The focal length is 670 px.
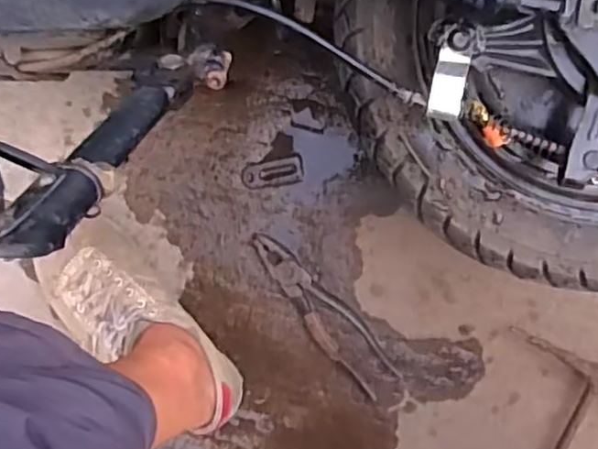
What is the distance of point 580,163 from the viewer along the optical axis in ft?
1.378

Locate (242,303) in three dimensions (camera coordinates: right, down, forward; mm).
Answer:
(-60, 81, 704)

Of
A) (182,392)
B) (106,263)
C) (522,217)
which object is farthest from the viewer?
(106,263)

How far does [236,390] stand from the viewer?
68.2 cm

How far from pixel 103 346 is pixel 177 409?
0.119 metres

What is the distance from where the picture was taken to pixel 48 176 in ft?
1.056

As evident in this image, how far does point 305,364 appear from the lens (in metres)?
0.697

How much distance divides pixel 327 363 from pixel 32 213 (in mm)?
443

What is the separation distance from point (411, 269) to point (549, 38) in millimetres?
319

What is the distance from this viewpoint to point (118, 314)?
62.7 centimetres

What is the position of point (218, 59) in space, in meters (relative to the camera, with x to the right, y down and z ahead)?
(-0.055, -0.113, 0.450)

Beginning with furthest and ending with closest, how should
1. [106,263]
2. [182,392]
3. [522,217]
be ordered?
[106,263], [182,392], [522,217]

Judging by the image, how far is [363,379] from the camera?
69.2cm

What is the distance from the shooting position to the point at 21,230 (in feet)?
0.957

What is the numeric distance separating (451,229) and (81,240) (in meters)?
0.376

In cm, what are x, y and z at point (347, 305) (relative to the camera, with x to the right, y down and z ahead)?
(4.8, 8.1, 69.4)

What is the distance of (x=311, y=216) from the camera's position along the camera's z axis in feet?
2.266

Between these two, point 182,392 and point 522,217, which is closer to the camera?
point 522,217

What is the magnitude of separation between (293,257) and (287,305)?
1.97 inches

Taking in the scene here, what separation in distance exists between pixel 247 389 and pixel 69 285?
0.209 meters

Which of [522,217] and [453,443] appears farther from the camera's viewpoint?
[453,443]

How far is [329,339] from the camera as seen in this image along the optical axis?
0.690 meters
